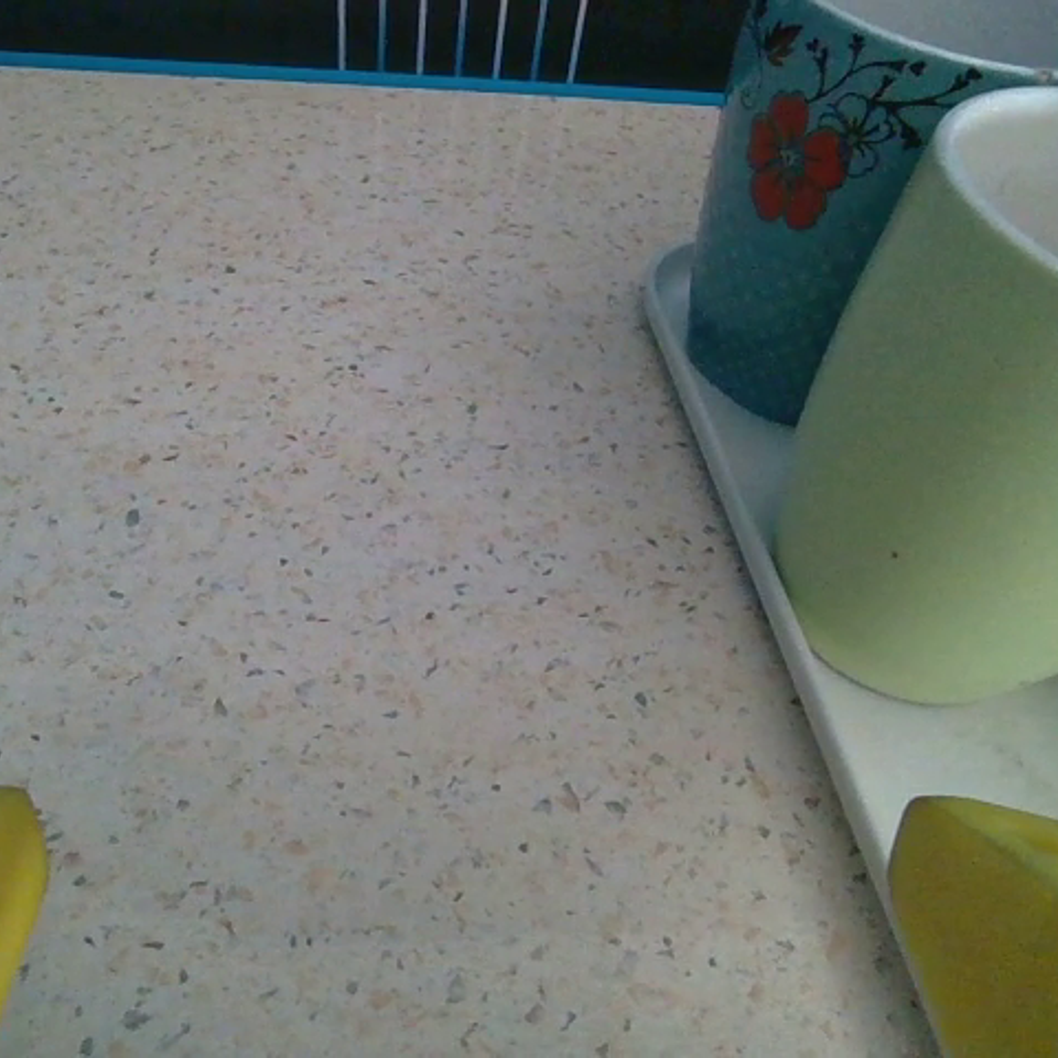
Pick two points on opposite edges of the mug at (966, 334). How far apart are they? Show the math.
Actual size ≈ 11.4 cm
Edge pixels: (966, 104), (966, 699)
Apparent size = 699 - 104 = 595 px
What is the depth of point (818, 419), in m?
0.171
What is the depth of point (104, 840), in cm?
15.7
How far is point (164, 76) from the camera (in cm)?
38.5
